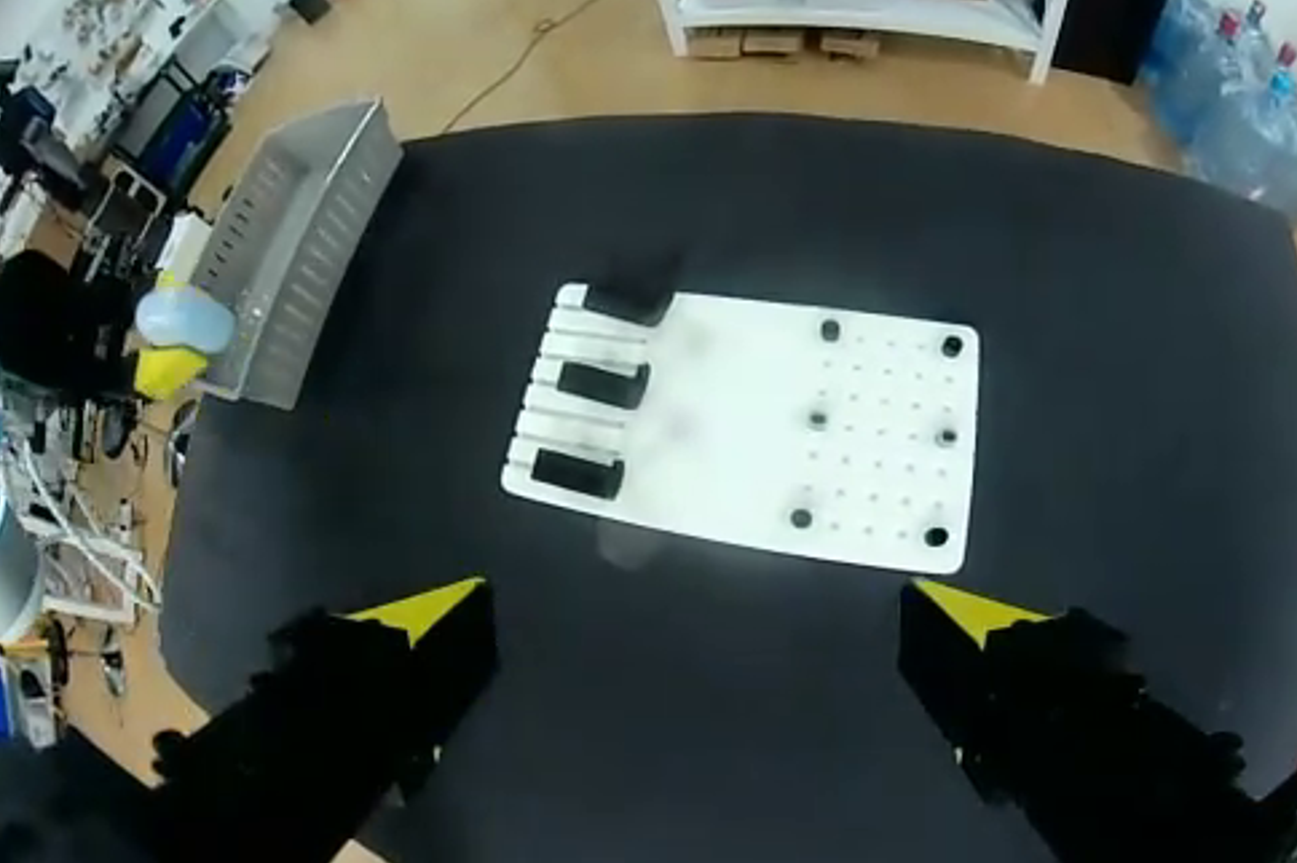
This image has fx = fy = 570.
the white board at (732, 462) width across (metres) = 0.15
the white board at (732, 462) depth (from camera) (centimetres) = 34
